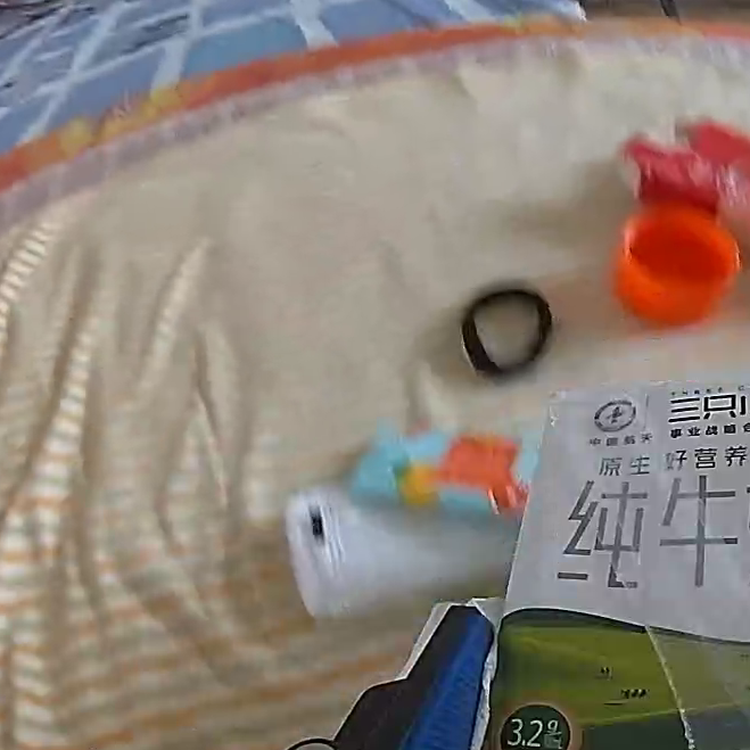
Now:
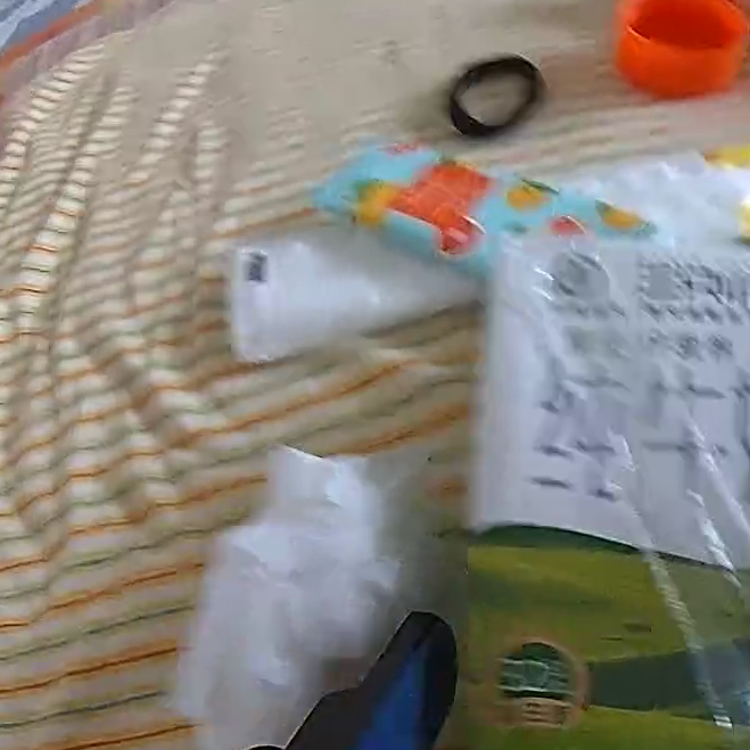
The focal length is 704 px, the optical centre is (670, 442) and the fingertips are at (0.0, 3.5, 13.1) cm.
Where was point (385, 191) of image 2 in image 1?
[423, 470]
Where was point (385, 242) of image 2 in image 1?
[435, 512]
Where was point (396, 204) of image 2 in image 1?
[438, 475]
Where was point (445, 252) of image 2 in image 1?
[497, 509]
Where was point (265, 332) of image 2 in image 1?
[334, 591]
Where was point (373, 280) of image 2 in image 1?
[430, 544]
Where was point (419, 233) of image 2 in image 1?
[467, 502]
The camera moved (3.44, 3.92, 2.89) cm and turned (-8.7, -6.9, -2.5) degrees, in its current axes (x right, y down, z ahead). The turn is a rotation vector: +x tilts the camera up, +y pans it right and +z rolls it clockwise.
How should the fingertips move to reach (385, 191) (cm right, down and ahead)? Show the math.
In image 1: (423, 470)
Lens distortion: too large to triangulate
Estimated depth ~ 17.1 cm
Right of the camera ~ -7.7 cm
Down from the camera ~ -6.8 cm
Offset = (right, down, depth) - fingertips = (-7.7, -6.8, 17.1) - (0.0, 3.5, 13.1) = (-7.7, -10.3, 4.0) cm
Between the fingers? no
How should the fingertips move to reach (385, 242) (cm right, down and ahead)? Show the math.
In image 1: (435, 512)
Lens distortion: too large to triangulate
Estimated depth ~ 16.9 cm
Right of the camera ~ -7.5 cm
Down from the camera ~ -5.2 cm
Offset = (right, down, depth) - fingertips = (-7.5, -5.2, 16.9) - (0.0, 3.5, 13.1) = (-7.5, -8.7, 3.8) cm
Between the fingers? no
